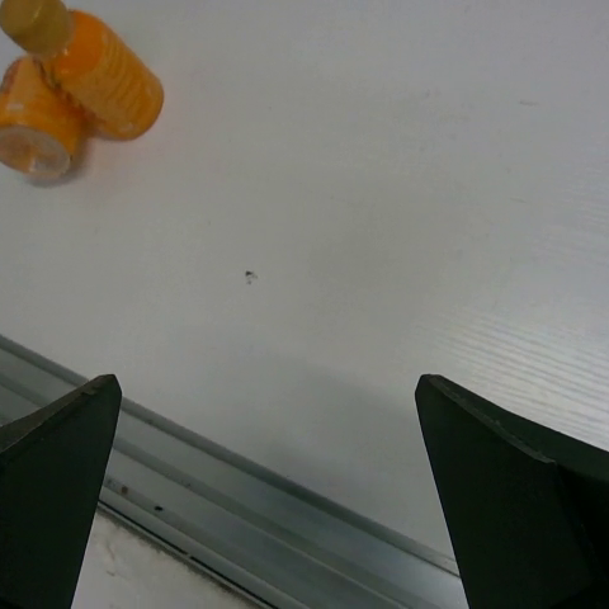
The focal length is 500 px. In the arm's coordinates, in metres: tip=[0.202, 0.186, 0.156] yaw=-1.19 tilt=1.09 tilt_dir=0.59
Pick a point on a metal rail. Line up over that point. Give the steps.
Metal rail: at (279, 495)
Going straight down, the gripper lands at: (371, 399)
Offset right in the picture ≈ -0.061 m
Offset up in the picture ≈ -0.060 m
Picture right, in the arm's axes = (cos(yaw), sin(yaw)) = (cos(-1.19), sin(-1.19)) = (0.372, -0.928)
Picture up, in the arm's axes = (-sin(yaw), cos(yaw)) = (0.928, 0.372)
Move = offset right × picture right + offset up × picture up = -0.061 × (0.372, -0.928) + (-0.060) × (0.928, 0.372) = (-0.078, 0.034) m
Goal = tip + move = (0.202, 0.186) + (-0.078, 0.034) = (0.124, 0.220) m
Distance to move = √((-0.078)² + 0.034²) = 0.085 m
Already lined up (within 0.02 m)? 0.085 ≥ 0.02, so no
